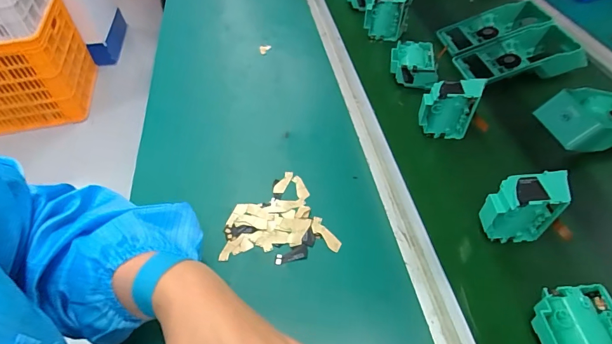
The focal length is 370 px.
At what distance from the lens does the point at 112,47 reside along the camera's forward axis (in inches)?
73.88

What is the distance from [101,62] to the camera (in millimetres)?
1886

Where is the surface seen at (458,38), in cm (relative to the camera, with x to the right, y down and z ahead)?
(28.4, -24.8, 68.5)

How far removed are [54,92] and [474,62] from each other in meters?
1.586

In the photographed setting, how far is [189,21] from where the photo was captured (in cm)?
67.5

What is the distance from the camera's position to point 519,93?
613 millimetres

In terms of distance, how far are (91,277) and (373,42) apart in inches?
23.56

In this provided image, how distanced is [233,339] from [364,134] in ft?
1.121

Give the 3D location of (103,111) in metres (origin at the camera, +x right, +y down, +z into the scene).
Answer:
(-1.068, -0.319, 1.941)

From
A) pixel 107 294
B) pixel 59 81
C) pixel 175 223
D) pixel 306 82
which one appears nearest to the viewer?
pixel 107 294

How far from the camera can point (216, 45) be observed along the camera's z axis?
2.119 feet

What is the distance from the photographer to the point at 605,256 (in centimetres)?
41.9

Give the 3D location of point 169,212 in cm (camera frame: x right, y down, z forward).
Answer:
(-12.8, 3.8, 34.4)

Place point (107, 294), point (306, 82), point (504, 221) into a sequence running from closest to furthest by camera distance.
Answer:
point (107, 294) → point (504, 221) → point (306, 82)

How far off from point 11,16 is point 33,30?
8.2 cm

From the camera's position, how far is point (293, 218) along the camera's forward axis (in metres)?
0.423

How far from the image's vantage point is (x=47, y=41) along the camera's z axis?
1.419 meters

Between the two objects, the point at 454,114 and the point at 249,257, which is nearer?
the point at 249,257

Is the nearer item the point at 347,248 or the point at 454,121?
the point at 347,248

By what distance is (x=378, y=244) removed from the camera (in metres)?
0.401

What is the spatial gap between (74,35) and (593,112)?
1.953m

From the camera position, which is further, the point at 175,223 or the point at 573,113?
the point at 573,113

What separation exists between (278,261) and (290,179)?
0.113m
